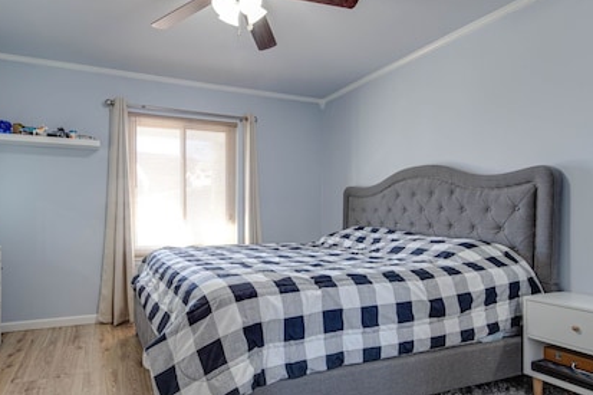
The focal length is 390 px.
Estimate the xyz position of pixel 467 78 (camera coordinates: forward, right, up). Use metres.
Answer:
(3.23, 1.27, 0.89)

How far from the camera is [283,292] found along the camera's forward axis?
1.69 metres

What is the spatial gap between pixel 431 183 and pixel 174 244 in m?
2.53

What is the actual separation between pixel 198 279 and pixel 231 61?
8.02ft

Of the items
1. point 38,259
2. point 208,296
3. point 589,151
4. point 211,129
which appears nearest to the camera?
point 208,296

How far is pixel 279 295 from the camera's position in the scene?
167 centimetres

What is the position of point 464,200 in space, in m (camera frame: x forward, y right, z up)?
(3.07, 1.21, -0.04)

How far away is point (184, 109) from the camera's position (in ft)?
13.3

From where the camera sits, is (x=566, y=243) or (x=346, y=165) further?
(x=346, y=165)

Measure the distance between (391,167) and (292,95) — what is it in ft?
5.07

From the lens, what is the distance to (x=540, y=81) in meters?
2.77

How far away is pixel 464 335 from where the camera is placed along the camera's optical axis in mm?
2170

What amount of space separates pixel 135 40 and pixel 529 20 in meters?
2.82

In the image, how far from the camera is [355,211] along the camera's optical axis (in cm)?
417

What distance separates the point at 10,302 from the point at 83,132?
1.68m

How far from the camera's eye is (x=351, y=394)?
5.91ft

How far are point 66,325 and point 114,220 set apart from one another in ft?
3.52

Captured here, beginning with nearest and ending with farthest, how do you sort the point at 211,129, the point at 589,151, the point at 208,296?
the point at 208,296
the point at 589,151
the point at 211,129

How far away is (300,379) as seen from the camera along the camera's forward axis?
1680 millimetres

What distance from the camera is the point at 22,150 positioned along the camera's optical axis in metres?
3.33

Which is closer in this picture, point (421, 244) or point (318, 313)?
point (318, 313)

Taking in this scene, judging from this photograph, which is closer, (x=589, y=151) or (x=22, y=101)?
(x=589, y=151)

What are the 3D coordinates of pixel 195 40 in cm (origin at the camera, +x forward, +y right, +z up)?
(321, -83, 125)
